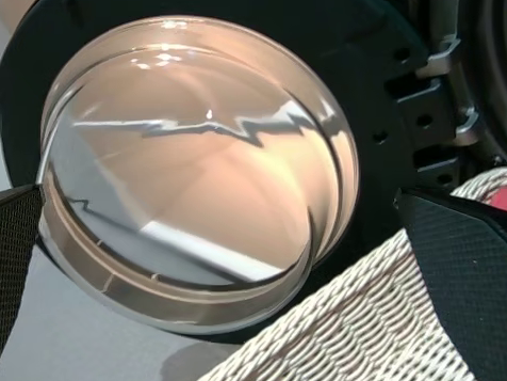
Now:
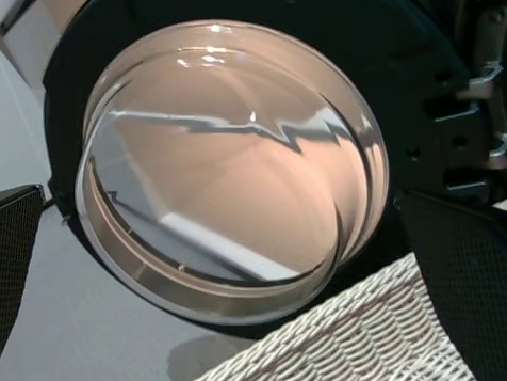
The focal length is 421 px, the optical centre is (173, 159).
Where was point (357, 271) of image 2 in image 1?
[332, 266]
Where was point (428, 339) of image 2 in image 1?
[413, 329]
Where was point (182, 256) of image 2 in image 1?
[157, 266]
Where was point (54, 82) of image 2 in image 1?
[5, 97]
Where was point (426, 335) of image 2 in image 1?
[410, 324]
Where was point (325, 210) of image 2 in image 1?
[295, 206]
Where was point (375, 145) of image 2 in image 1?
[341, 133]
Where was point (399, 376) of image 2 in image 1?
[387, 370]
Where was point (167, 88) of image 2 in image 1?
[121, 91]
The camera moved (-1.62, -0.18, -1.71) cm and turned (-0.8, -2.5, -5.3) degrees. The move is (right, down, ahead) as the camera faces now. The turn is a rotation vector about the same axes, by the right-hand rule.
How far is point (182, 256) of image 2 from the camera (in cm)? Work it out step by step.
In image 1: (157, 266)
Lens distortion: small
Corrected for the turn = (157, 266) rotated by (0.8, 2.5, 5.3) degrees = (166, 259)
Shift in x = 166 - 182 = -16 px
Pixels from centre = 166 - 173 = -7 px
Depth = (focal length · move right - pixels from centre · move ahead) / shift = (421 · (-1.62) - (-7) · (-1.71)) / (-16) = (-682.02 - 11.97) / (-16) = -693.99 / (-16) = 43.4 cm
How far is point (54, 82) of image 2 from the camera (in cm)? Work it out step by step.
In image 1: (5, 97)
Lens distortion: small
Corrected for the turn = (5, 97) rotated by (0.8, 2.5, 5.3) degrees = (32, 78)
Shift in x = 32 - 54 = -22 px
Pixels from centre = 32 - 173 = -141 px
Depth = (focal length · move right - pixels from centre · move ahead) / shift = (421 · (-1.62) - (-141) · (-1.71)) / (-22) = (-682.02 - 241.11) / (-22) = -923.13 / (-22) = 42.0 cm
